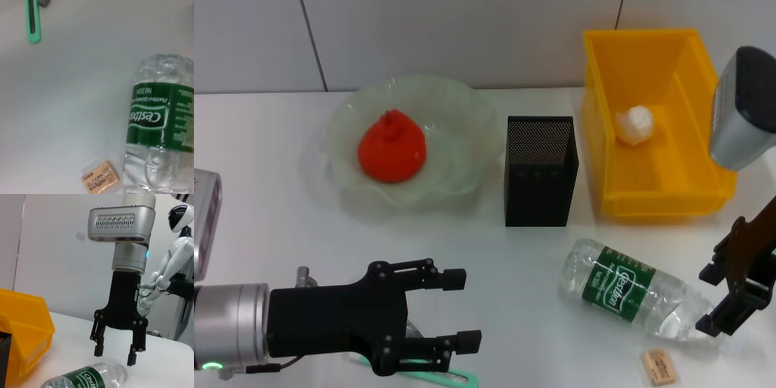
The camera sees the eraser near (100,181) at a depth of 9.6 inches.
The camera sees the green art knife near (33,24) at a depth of 11.7 inches.
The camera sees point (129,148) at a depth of 8.2 inches.
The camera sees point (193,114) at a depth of 8.2 inches.
